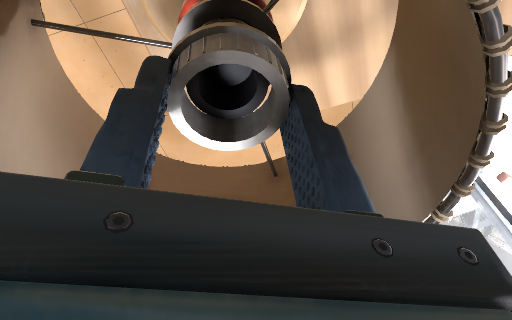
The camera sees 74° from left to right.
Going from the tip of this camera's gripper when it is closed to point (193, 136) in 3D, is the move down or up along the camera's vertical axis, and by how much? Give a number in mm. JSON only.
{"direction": "down", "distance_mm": 19}

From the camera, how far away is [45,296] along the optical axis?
46mm

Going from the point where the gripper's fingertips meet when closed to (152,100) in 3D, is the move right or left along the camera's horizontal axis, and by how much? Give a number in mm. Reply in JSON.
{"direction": "left", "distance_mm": 22}

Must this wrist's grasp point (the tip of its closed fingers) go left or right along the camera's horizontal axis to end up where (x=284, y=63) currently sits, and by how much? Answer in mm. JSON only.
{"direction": "right", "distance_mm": 24}

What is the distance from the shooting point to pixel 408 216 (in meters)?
0.14

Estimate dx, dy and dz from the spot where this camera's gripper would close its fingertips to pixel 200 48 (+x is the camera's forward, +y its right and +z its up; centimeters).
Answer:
(-2.1, -0.9, 1.2)

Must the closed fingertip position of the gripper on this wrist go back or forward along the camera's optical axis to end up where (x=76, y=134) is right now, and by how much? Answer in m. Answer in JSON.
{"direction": "forward", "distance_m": 0.037}

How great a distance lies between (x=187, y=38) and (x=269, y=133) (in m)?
0.05

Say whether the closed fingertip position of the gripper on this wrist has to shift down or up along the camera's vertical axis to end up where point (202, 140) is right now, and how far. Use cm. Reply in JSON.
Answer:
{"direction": "down", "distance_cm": 2.1}

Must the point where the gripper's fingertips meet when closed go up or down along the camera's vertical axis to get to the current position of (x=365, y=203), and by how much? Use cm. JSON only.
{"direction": "down", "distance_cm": 4.2}

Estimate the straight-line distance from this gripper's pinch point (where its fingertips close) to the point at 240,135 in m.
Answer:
0.02

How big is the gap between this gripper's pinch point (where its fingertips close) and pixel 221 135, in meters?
0.02

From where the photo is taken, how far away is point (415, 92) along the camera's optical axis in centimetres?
16.1

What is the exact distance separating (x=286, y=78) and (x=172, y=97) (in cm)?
4.7

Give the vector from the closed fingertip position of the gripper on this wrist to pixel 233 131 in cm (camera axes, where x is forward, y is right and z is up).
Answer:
(1.1, 0.1, -1.6)

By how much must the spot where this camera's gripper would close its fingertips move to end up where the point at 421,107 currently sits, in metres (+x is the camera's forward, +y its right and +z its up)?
(0.003, 0.086, -0.006)

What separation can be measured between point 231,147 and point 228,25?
0.05m

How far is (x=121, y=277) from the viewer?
5.1cm

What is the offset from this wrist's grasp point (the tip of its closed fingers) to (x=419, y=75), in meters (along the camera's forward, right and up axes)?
(0.008, 0.087, 0.009)

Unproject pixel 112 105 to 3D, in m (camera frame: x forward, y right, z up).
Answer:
(0.103, -0.043, 0.016)
